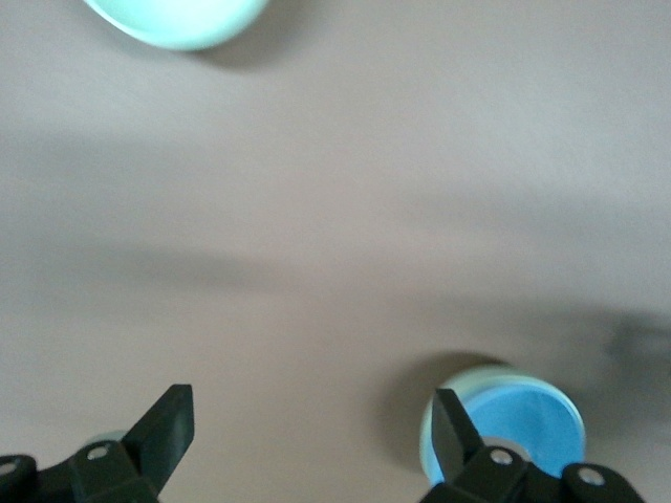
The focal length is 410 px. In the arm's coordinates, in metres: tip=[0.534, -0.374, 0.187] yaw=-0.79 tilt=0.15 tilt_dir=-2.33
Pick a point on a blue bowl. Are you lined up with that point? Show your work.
Blue bowl: pixel (531, 418)
Spot straight below the gripper: (325, 275)
Error right in the image ≈ 0.172 m
Error up in the image ≈ -0.120 m
Image right, in the arm's axes = (cos(yaw), sin(yaw)) = (cos(-0.79), sin(-0.79)) = (0.704, -0.710)
Image up, in the arm's axes = (-sin(yaw), cos(yaw)) = (0.710, 0.704)
Move = error right × image right + error up × image up = 0.172 × (0.704, -0.710) + (-0.120) × (0.710, 0.704) = (0.036, -0.207) m
New position = tip + move = (0.534, -0.374) + (0.036, -0.207) = (0.570, -0.581) m
Distance to move = √(0.036² + (-0.207)²) = 0.210 m
Lined up (within 0.02 m)? 0.210 ≥ 0.02, so no
